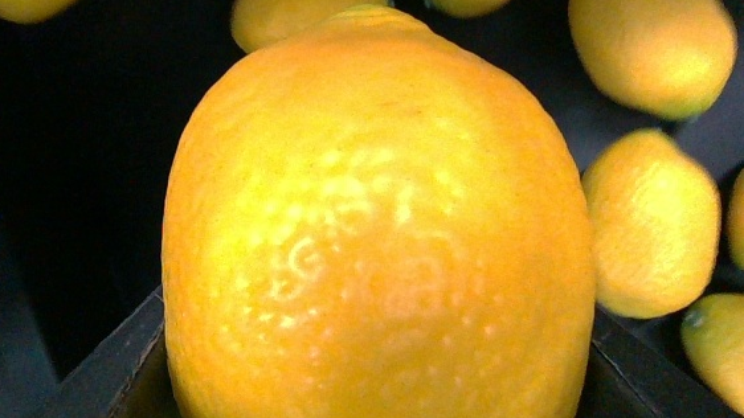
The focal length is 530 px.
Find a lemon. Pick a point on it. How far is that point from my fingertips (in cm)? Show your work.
Where the fingertips would meet: at (362, 283), depth ≈ 10.0 cm
Lemon: at (381, 253), depth ≈ 5.9 cm
Forward = object depth - fingertip depth = 5.9 - 10.0 = -4.1 cm
Right of the fingertips ≈ -0.1 cm
Down from the fingertips ≈ -1.3 cm
Straight-line distance = √(forward² + right² + down²) = √((-4.1)² + (-0.1)² + (-1.3)²) = 4.3 cm
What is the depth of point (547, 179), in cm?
6.8
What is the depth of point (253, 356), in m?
0.062
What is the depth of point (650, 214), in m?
0.197
